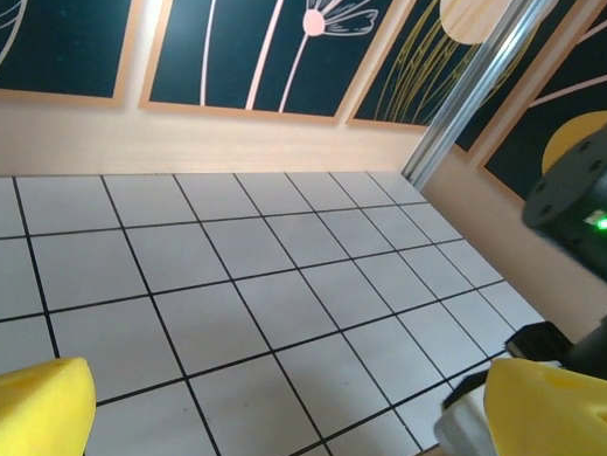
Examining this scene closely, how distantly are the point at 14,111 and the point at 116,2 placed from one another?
15.8cm

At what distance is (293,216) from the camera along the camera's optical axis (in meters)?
0.69

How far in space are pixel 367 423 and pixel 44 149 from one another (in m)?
0.46

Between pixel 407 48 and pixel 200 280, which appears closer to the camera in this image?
pixel 200 280

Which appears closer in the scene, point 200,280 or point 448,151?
point 200,280

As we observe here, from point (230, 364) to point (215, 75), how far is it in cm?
34.6

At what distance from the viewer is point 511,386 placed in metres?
0.09

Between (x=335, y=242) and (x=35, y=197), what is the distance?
1.303ft

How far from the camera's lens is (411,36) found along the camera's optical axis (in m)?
0.70

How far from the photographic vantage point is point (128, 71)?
1.652 feet

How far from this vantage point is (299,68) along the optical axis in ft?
2.07

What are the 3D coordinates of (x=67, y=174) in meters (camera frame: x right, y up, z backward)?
(-0.292, 0.066, -0.553)

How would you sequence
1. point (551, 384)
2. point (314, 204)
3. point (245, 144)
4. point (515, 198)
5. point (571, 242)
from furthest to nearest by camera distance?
point (515, 198) > point (314, 204) > point (245, 144) > point (571, 242) > point (551, 384)

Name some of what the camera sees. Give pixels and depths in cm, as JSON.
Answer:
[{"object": "metal post", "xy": [494, 59], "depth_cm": 80.5}, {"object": "green light", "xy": [606, 223], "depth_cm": 19.6}]

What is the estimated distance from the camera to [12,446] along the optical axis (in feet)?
0.22

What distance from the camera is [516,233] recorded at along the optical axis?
828 mm

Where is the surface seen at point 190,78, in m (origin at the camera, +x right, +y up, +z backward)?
(-0.138, 0.182, -0.551)

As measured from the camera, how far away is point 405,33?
691 millimetres
